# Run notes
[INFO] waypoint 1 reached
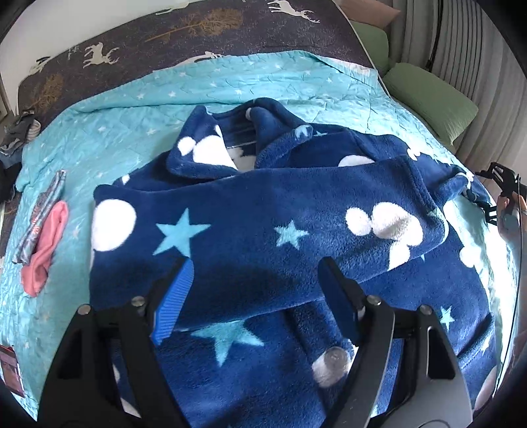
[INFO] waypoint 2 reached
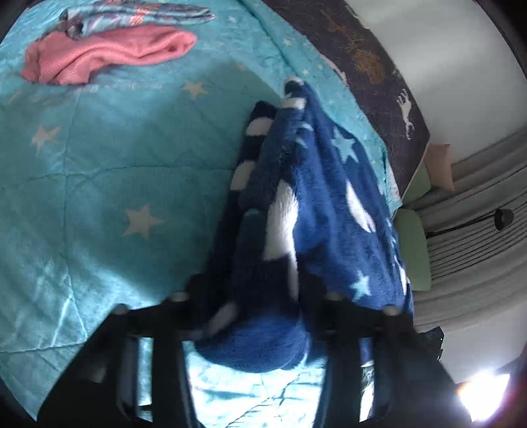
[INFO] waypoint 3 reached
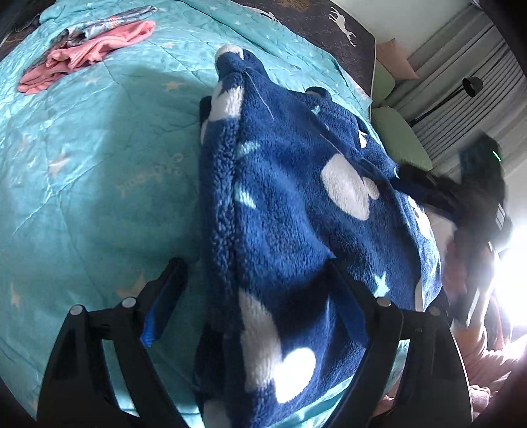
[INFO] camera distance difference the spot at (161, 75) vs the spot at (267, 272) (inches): 3.6
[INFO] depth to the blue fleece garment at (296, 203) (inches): 4.2
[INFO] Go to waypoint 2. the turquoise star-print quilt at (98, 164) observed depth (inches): 3.7
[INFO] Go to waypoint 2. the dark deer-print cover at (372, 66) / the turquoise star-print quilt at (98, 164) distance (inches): 42.2
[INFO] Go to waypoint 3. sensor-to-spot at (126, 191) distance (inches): 4.2
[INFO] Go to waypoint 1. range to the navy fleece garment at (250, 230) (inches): 6.5
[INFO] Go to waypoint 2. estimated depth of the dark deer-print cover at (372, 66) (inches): 25.9
